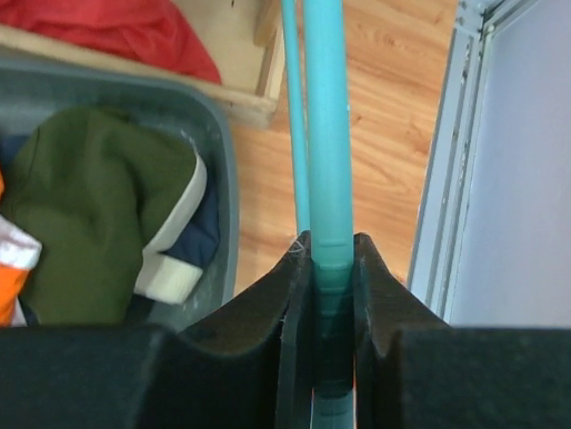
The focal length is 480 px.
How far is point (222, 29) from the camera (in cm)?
53.1
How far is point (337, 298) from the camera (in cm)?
11.5
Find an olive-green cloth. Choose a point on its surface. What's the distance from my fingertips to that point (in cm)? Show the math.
Where the fingertips would meet: at (337, 244), depth ≈ 14.9 cm
Olive-green cloth: at (100, 172), depth ≈ 38.9 cm
Forward = object depth - fingertip depth = 38.9 - 14.9 = 24.0 cm
Right of the fingertips ≈ -20.4 cm
Down from the fingertips ≈ -2.7 cm
Distance = √(forward² + right² + down²) = √(24.0² + (-20.4)² + (-2.7)²) = 31.6 cm
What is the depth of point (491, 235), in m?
0.59
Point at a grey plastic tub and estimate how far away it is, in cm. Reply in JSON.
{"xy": [9, 90], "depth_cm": 41.6}
